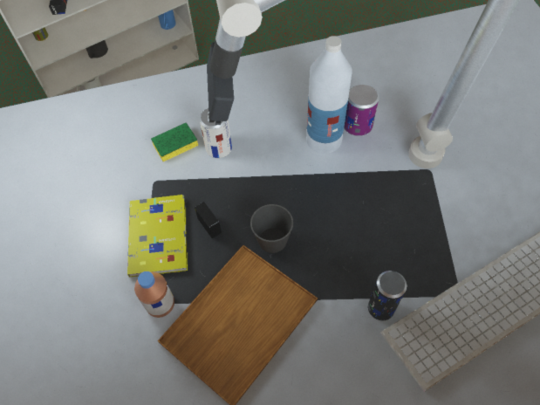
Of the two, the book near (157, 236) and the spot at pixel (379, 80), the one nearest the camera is the book near (157, 236).
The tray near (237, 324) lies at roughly 42in from the camera.
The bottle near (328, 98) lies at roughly 44in from the camera.
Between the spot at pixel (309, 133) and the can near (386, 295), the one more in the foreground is the can near (386, 295).
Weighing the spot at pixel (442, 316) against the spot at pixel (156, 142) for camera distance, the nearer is the spot at pixel (442, 316).
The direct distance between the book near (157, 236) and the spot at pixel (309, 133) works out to 17in.
